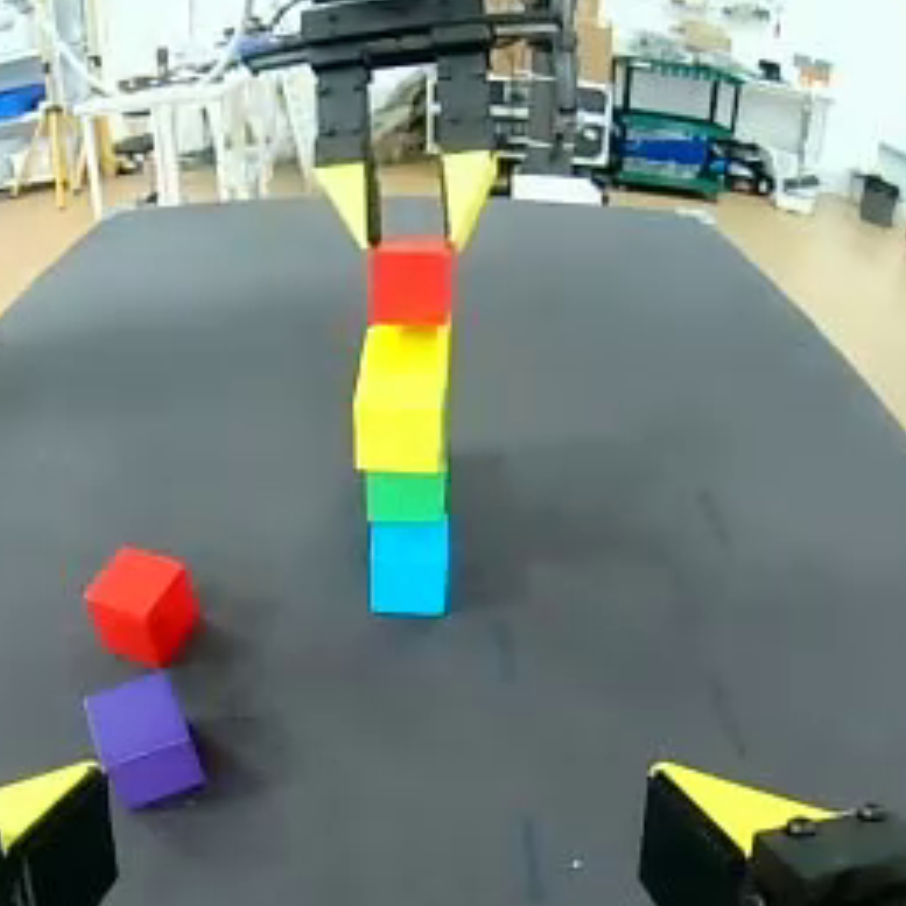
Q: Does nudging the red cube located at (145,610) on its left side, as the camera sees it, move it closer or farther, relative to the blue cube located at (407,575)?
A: Closer.
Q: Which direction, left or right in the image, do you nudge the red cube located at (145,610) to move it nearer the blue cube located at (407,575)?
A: Right.
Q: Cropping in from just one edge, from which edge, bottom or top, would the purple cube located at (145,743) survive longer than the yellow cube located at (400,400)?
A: Top.
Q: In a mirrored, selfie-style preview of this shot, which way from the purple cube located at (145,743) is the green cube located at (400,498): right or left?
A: Left.
